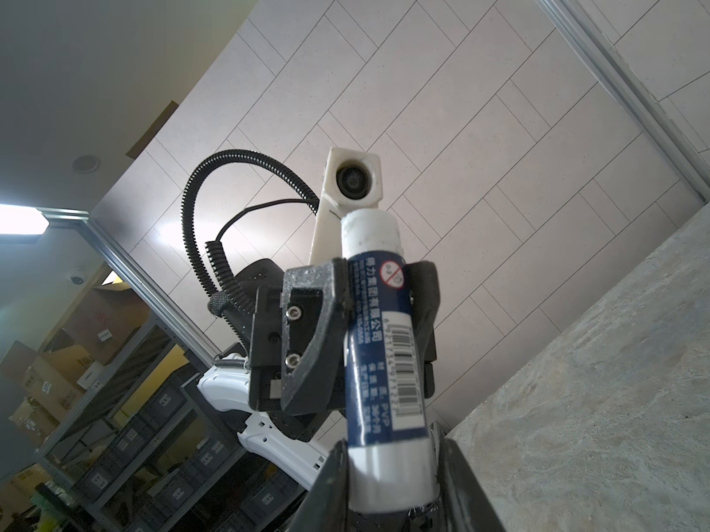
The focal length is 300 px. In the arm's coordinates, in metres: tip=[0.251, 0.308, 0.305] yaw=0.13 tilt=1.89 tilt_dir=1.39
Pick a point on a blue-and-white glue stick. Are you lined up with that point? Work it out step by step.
Blue-and-white glue stick: pixel (383, 359)
Where the gripper would land, going straight down: (391, 458)
Offset right in the picture ≈ 0.018 m, after correcting for the viewing angle (in raw pixels, the point is left of the landing spot)
Offset up in the picture ≈ -0.002 m
Picture right, in the arm's axes = (cos(yaw), sin(yaw)) = (cos(0.13), sin(0.13)) = (0.992, 0.130)
Picture up, in the arm's axes = (-sin(yaw), cos(yaw)) = (-0.130, 0.992)
Move = offset right * picture right + offset up * picture up = 0.018 * (0.992, 0.130) + (-0.002) * (-0.130, 0.992) = (0.018, 0.000) m
New position = tip + move = (0.251, 0.308) + (0.018, 0.000) = (0.269, 0.308) m
Distance to move = sqrt(0.018^2 + 0.000^2) = 0.018 m
Lined up (within 0.02 m)? 0.018 < 0.02, so yes
